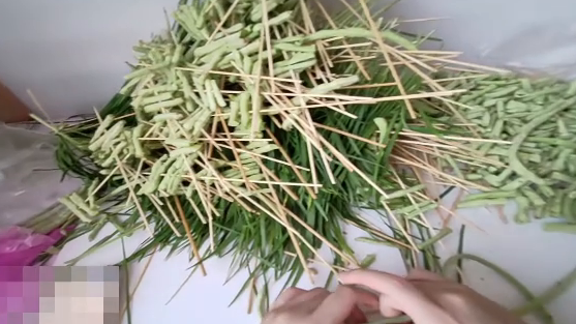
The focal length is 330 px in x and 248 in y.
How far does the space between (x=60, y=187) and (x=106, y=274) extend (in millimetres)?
225

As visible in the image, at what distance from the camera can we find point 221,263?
1.190 feet

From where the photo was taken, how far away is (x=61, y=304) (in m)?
0.298

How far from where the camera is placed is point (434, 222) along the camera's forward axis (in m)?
0.372

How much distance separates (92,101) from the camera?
855mm

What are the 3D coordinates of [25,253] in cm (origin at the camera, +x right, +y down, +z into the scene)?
(-31.2, 14.5, 39.2)

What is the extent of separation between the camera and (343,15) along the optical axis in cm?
42.7

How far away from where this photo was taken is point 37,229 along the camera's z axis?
0.428m

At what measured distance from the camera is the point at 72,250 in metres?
0.409

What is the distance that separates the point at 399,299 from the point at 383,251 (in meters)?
0.143

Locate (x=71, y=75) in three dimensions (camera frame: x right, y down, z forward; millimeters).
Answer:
(-566, -299, 873)

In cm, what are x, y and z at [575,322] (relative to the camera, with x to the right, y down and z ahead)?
(24.3, 18.0, 27.2)

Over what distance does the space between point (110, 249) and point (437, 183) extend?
0.414 meters

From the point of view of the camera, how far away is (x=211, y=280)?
351mm

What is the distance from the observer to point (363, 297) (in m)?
0.243
